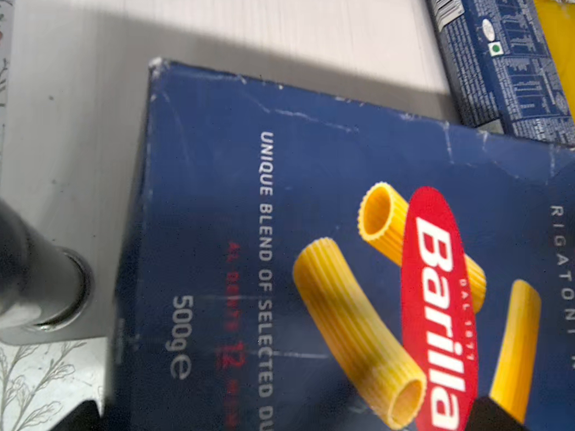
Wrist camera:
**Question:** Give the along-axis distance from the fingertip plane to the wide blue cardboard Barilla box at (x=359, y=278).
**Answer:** The wide blue cardboard Barilla box at (x=359, y=278): 0.025 metres.

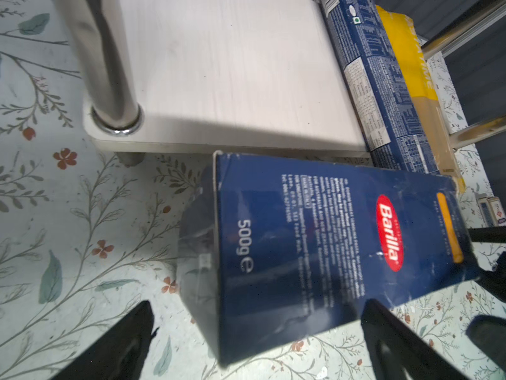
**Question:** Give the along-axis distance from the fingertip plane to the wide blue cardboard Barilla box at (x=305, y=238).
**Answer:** The wide blue cardboard Barilla box at (x=305, y=238): 0.012 metres.

